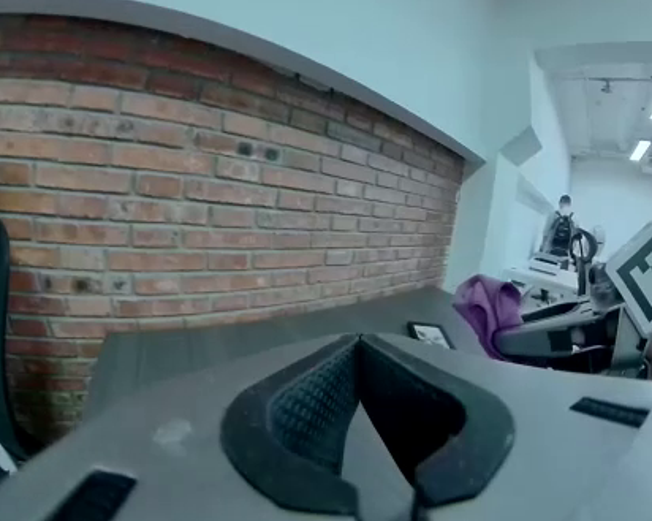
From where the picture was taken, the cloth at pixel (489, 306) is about 0.209 m away.
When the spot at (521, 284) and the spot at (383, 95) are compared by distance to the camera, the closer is the spot at (383, 95).
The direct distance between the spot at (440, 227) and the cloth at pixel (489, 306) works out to 1.033 m.
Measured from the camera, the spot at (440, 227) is 1.128 m away.
